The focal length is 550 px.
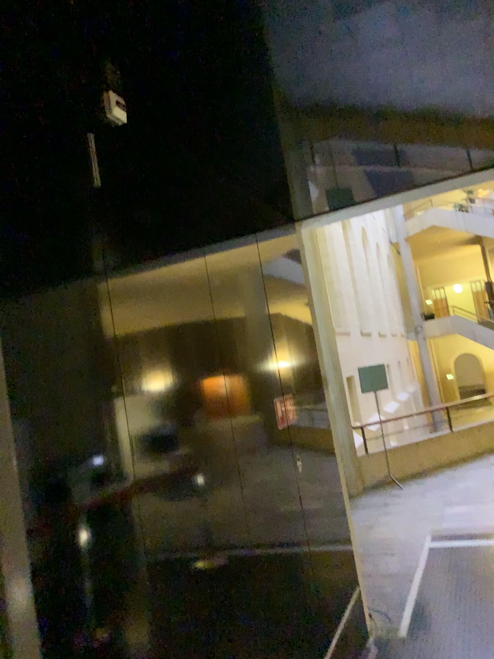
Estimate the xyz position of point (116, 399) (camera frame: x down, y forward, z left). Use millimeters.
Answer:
(223, 1591, 379)

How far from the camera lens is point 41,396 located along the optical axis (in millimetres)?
1289

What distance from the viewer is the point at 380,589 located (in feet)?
14.8

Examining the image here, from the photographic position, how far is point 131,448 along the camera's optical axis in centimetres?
161

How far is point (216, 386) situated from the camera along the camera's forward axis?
83.7 inches

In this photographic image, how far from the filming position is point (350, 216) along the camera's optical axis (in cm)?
380

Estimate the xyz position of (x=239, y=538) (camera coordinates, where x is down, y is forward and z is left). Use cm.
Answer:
(85, 214, 3)

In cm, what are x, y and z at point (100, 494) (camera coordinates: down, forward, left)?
(45, 143, 38)

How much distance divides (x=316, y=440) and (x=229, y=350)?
134 centimetres

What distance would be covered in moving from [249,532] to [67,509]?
1119 mm

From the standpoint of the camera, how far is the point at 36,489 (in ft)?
3.95

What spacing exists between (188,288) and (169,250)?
6.6 inches

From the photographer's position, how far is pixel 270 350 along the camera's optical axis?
9.94ft

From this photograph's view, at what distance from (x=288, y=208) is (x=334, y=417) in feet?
4.97

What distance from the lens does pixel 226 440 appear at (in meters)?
2.13

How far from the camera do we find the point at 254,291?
2.83 meters

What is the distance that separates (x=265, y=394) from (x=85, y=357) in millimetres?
1499

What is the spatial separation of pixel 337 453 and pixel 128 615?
8.67 ft
